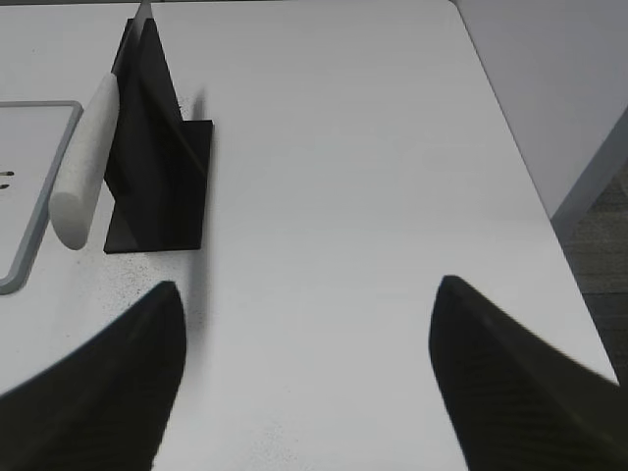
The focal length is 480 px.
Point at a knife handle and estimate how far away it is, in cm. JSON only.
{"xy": [81, 171], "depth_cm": 26.0}
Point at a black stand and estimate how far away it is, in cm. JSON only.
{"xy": [158, 167], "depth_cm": 39.1}
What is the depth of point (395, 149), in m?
0.471
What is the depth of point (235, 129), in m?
0.488
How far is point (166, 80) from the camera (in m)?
0.430
